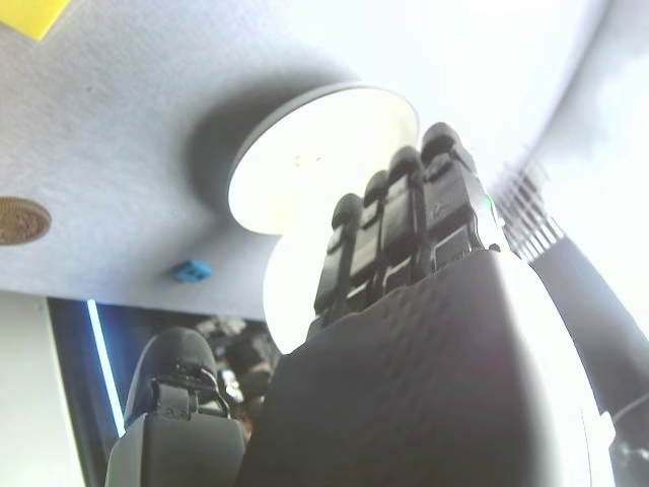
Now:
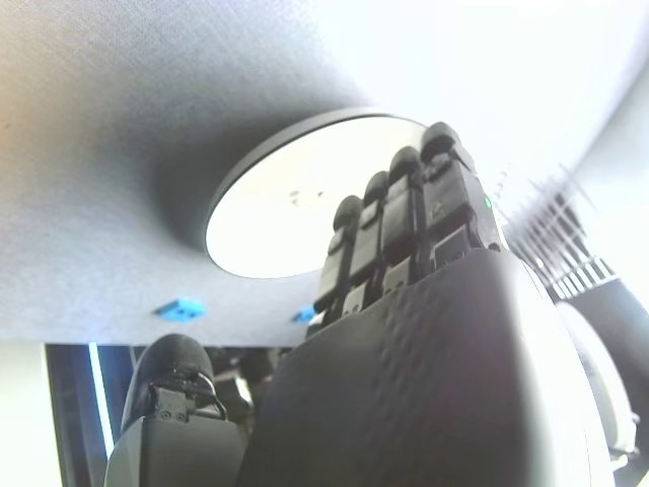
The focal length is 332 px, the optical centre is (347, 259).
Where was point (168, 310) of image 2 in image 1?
[180, 270]
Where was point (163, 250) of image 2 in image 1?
[185, 208]
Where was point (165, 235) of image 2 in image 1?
[189, 194]
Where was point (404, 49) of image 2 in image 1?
[387, 35]
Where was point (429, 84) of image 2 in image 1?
[407, 65]
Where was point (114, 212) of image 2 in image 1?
[152, 169]
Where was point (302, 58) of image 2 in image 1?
[310, 41]
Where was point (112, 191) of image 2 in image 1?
[154, 149]
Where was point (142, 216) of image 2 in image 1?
[173, 174]
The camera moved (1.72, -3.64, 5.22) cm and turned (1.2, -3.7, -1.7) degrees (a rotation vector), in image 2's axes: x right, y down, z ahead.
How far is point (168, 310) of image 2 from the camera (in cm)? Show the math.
Same point in image 1: (180, 270)
Lens distortion: small
Corrected for the turn = (180, 270) rotated by (-1.2, 3.7, 1.7) degrees = (206, 272)
Parallax in x = 206 − 168 = 38 px
Pixels from centre = 206 − 347 = -141 px
Depth = (focal length × move right − pixels from centre × move ahead) ÷ parallax = (332 × 1.72 − (-141) × 5.22) ÷ 38 = (571.04 − (-736.02)) ÷ 38 = 1307.06 ÷ 38 = 34.4 cm
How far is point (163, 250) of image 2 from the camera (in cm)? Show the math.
Same point in image 1: (185, 208)
Lens distortion: small
Corrected for the turn = (185, 208) rotated by (-1.2, 3.7, 1.7) degrees = (213, 212)
Parallax in x = 213 − 163 = 50 px
Pixels from centre = 213 − 347 = -134 px
Depth = (focal length × move right − pixels from centre × move ahead) ÷ parallax = (332 × 1.72 − (-134) × 5.22) ÷ 50 = (571.04 − (-699.48)) ÷ 50 = 1270.52 ÷ 50 = 25.4 cm
